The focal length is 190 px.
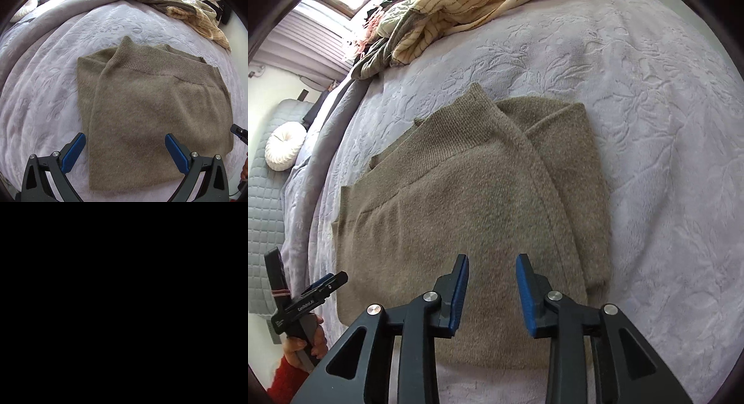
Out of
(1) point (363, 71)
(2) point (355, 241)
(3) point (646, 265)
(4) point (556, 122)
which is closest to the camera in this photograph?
(3) point (646, 265)

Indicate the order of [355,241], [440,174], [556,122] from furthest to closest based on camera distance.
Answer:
[355,241], [440,174], [556,122]

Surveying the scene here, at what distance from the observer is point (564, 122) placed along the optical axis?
0.136 meters

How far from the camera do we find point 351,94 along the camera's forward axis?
1.232ft

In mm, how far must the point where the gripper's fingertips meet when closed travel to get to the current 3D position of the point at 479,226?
34

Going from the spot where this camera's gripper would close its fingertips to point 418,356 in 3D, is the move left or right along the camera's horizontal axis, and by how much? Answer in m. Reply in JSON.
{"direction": "left", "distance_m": 0.025}

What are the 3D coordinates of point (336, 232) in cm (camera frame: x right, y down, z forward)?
(-31.9, 4.2, 29.6)

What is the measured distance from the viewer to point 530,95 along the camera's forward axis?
0.536 ft

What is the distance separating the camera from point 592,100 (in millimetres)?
138

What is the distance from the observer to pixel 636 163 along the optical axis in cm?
11.6

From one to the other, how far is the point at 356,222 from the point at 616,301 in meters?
0.337

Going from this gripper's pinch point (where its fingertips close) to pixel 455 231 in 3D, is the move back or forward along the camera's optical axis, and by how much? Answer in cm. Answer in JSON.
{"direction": "forward", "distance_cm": 3.1}

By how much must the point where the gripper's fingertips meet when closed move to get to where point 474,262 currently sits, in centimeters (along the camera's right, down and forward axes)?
(-1.4, 0.4, 1.8)

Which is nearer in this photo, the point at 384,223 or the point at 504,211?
the point at 504,211

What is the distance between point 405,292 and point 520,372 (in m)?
0.139

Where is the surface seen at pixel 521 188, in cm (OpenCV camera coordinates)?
(2.3, -1.7, 14.2)

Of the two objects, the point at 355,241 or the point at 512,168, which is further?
the point at 355,241

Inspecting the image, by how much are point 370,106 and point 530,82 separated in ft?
1.308

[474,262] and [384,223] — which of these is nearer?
[474,262]

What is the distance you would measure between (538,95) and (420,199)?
158mm

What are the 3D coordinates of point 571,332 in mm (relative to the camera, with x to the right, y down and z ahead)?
(30, 44, 55)

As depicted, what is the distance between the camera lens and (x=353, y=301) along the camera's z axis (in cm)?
22.8

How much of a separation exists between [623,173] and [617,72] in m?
0.113

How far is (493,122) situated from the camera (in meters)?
0.163

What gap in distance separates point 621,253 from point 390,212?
236 mm

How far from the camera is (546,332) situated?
0.215 feet

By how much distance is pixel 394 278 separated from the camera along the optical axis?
18.7cm
